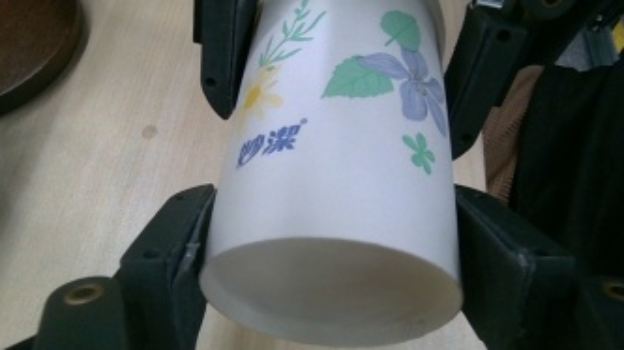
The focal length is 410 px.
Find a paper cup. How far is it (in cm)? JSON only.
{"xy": [330, 272], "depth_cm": 6.6}
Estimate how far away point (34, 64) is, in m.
0.162
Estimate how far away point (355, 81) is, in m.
0.074
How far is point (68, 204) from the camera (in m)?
0.153
